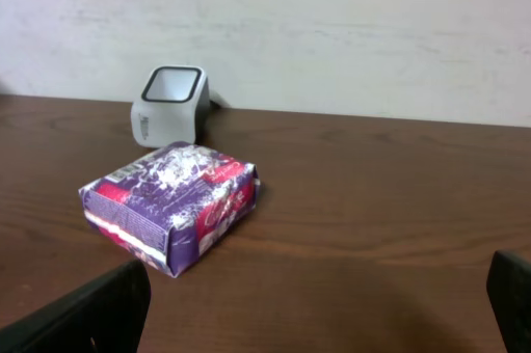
Q1. Of the white barcode scanner and the purple snack pack, which has the smaller depth?
A1. The purple snack pack

Q2. How much is the width of the purple snack pack, in millimeters?
A2. 125 mm

